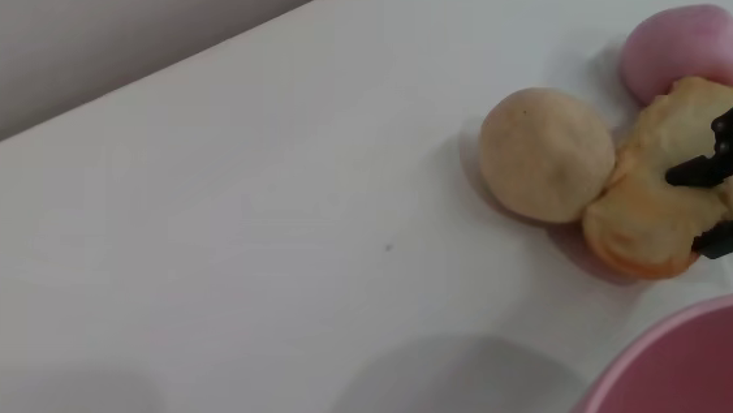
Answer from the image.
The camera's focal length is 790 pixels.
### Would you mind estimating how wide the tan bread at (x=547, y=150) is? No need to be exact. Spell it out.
sixty millimetres

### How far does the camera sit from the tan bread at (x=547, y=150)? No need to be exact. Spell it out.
three hundred fifty-two millimetres

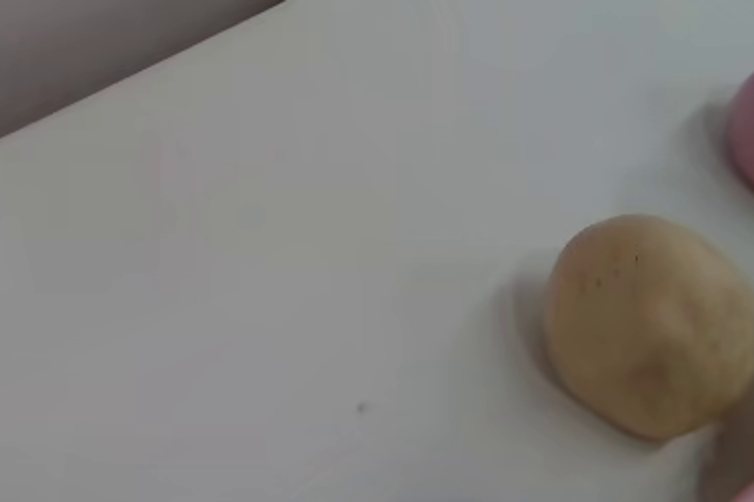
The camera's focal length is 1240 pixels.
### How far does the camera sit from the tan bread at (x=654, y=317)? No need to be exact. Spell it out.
three hundred forty-seven millimetres

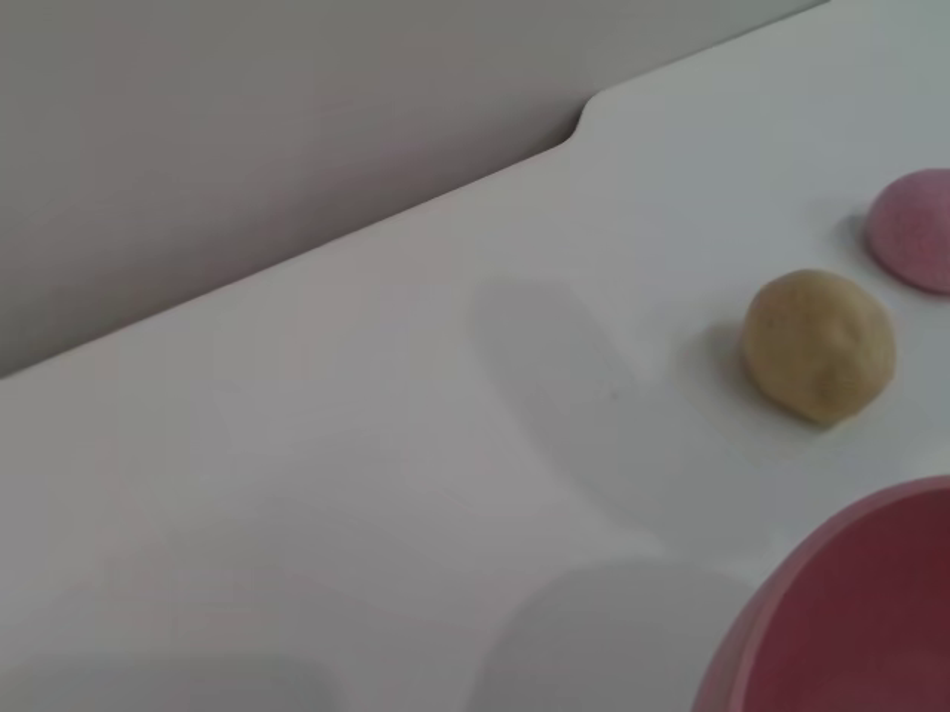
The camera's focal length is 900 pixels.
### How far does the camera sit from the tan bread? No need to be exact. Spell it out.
three hundred sixty-eight millimetres

